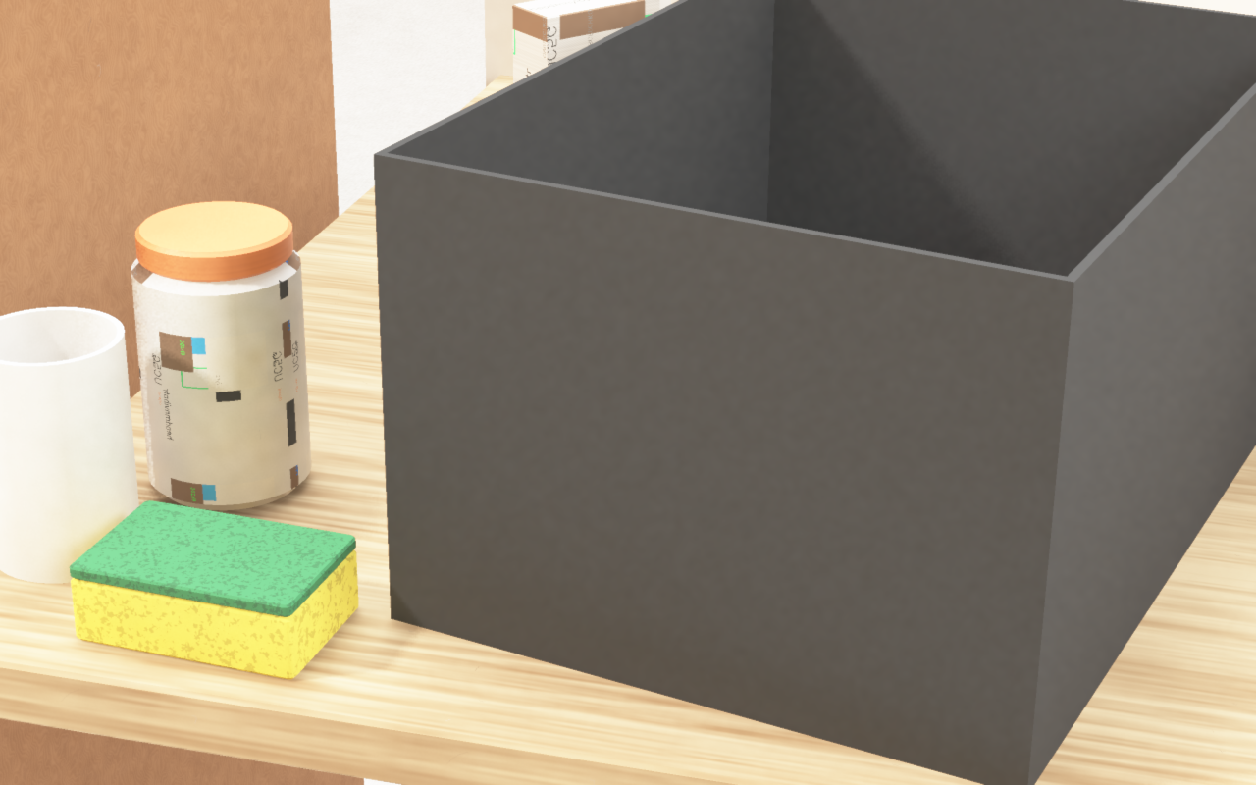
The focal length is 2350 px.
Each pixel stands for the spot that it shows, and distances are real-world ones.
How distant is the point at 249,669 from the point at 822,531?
26.2 cm

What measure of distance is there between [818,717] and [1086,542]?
5.18 inches

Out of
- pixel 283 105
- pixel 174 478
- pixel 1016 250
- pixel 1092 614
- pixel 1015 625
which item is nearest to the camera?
pixel 1015 625

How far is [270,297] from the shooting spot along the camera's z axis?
1121 mm

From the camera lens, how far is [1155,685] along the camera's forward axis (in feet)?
3.333

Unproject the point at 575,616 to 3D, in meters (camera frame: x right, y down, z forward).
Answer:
(-0.023, 0.096, 1.012)

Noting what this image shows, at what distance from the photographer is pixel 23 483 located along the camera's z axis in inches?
42.15

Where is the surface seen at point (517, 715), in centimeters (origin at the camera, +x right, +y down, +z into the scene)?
(-4.6, 13.6, 98.9)

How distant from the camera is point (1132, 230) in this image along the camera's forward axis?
91.0cm

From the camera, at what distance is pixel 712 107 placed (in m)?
1.257

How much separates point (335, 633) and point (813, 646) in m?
0.226

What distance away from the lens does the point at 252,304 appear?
1.115m

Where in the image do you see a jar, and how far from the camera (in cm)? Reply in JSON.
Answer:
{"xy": [222, 354], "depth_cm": 112.0}

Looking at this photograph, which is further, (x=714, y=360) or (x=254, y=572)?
(x=254, y=572)

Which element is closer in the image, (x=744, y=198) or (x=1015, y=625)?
(x=1015, y=625)

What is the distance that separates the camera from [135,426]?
1.248m

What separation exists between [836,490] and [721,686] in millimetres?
114

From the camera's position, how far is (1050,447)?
2.875ft
